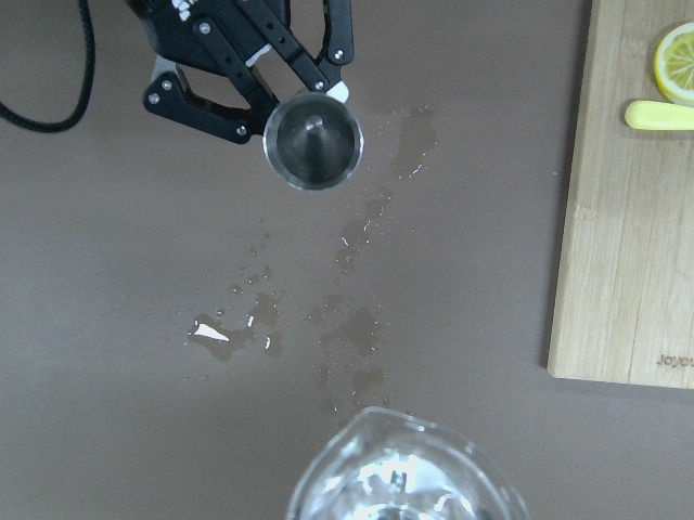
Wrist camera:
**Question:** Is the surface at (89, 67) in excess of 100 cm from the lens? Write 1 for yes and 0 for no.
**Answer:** 0

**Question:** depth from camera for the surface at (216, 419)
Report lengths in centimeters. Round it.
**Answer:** Approx. 48 cm.

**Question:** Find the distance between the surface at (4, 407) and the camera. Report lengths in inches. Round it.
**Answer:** Approx. 19 in.

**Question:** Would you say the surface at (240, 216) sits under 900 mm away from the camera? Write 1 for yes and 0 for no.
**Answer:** 1

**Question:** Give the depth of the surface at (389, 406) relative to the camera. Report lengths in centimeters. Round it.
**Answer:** Approx. 46 cm.

